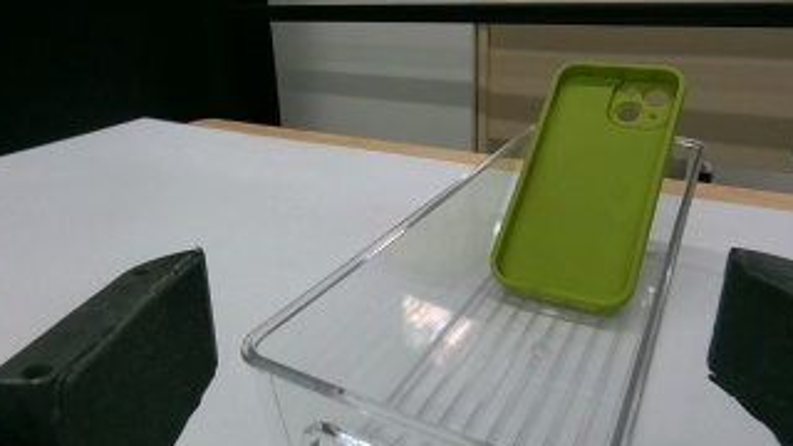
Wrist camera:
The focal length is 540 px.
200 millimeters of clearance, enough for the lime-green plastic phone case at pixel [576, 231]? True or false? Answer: true
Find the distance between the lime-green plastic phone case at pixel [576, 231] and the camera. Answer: 291 millimeters
